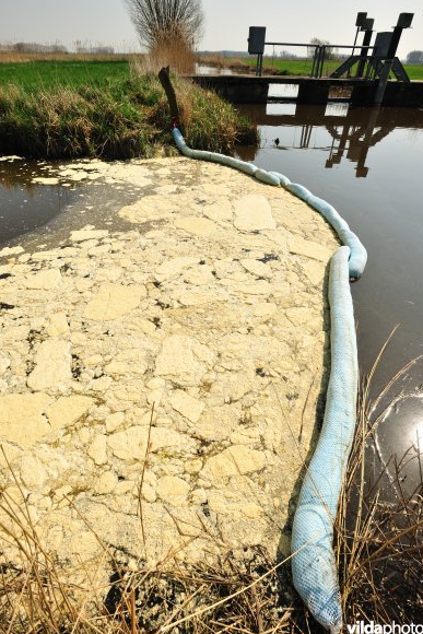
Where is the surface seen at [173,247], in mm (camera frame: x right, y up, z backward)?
(-350, 635, -3204)

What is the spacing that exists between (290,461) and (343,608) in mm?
589

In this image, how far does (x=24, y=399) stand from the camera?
1.89 m

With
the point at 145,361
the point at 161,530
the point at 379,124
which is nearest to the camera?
the point at 161,530

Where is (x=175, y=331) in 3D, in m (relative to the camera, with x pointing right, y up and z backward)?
(-0.24, -0.10, -2.34)

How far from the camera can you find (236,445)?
1.73 meters

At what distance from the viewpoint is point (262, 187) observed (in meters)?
4.49

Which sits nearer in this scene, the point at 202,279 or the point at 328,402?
the point at 328,402

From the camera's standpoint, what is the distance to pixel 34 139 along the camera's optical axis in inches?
212

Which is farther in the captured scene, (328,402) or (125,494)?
(328,402)

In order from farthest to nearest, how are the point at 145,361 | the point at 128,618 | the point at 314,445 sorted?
the point at 145,361, the point at 314,445, the point at 128,618

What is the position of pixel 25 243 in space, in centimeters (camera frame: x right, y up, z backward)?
(-174, 69, -328)

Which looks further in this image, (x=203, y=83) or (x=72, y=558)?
(x=203, y=83)

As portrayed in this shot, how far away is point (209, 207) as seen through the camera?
3946mm

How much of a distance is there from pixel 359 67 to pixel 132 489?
49.7ft

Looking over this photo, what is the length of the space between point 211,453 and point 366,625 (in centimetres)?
83

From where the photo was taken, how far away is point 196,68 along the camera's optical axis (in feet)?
39.3

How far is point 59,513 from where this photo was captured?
1458 mm

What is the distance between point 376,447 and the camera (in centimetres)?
183

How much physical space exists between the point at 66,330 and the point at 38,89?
6.05 meters

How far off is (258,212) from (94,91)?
440 cm

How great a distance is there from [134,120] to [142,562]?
624cm

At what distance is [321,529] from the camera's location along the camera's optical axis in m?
1.35
